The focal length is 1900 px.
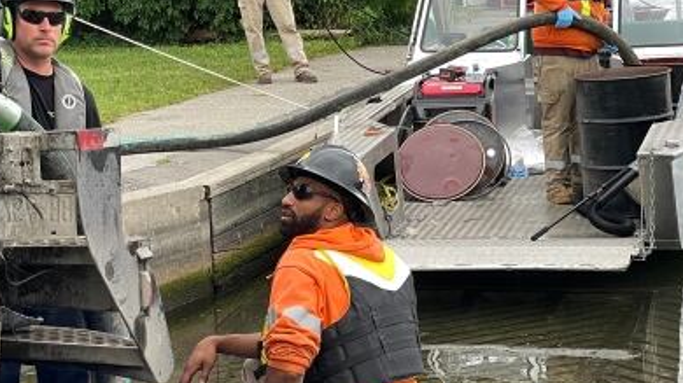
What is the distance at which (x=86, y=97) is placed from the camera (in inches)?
262

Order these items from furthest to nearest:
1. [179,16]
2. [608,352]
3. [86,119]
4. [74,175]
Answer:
[179,16] → [608,352] → [86,119] → [74,175]

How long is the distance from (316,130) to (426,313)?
260 cm

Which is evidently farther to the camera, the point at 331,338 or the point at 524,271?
the point at 524,271

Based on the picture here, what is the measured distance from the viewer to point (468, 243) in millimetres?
10456

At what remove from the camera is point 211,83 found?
1698 cm

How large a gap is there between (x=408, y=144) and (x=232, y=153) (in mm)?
1366

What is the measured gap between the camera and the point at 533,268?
10.0 m

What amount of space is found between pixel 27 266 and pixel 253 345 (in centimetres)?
77

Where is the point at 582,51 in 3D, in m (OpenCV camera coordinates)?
(1.45, -0.85, 11.57)

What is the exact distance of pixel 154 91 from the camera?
1586 cm

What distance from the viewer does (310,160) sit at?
551 cm

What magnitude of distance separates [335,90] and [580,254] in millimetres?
6935

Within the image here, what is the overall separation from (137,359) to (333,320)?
574mm

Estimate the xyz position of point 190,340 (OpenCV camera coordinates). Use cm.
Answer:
(-84, 82, 1050)

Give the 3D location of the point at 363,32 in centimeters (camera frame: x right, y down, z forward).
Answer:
(25, -184, 2203)

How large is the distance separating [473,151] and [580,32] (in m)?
1.03

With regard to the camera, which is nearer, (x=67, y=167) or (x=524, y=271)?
(x=67, y=167)

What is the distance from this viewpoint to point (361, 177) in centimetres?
553

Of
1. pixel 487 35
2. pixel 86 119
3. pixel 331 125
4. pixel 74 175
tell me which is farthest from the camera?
pixel 331 125

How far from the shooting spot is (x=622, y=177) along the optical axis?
1059 cm

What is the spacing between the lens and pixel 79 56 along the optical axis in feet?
63.3

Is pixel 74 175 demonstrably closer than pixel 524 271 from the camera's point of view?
Yes
